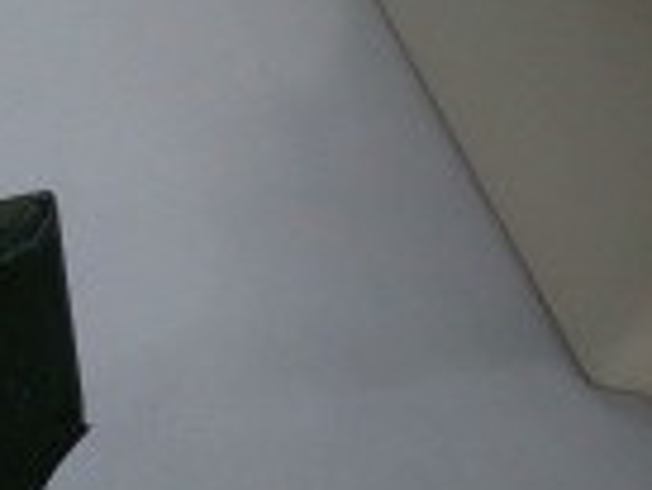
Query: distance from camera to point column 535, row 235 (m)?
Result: 0.185 meters
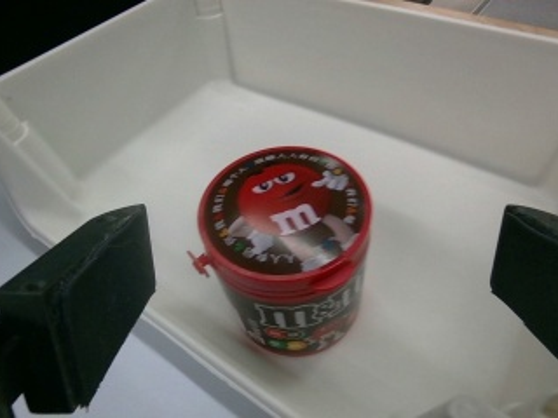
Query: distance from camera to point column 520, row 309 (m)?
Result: 0.081 meters
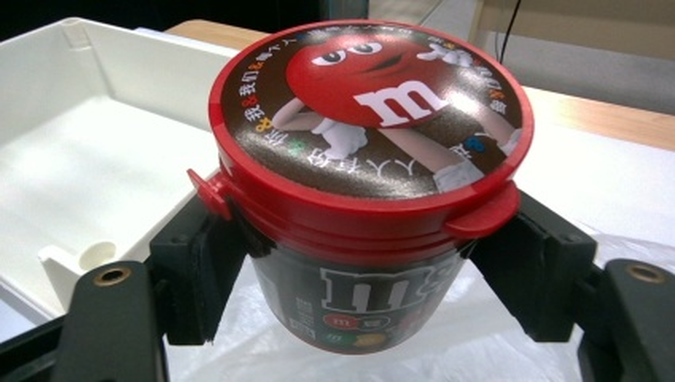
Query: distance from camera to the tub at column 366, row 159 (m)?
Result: 0.064 meters
